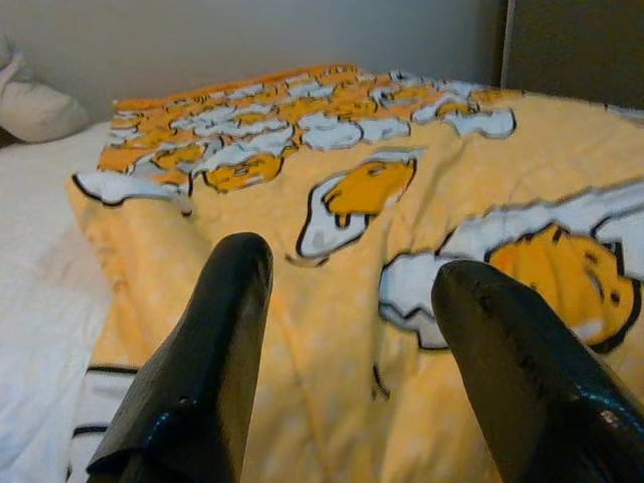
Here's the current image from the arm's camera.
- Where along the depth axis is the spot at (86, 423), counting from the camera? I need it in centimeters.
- 26.5 cm
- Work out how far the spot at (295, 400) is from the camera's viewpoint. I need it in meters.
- 0.261 m
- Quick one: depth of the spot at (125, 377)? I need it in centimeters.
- 28.4 cm
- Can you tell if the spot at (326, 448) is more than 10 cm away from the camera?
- yes
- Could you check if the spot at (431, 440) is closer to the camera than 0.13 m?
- no
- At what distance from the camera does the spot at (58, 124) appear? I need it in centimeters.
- 103.8 cm
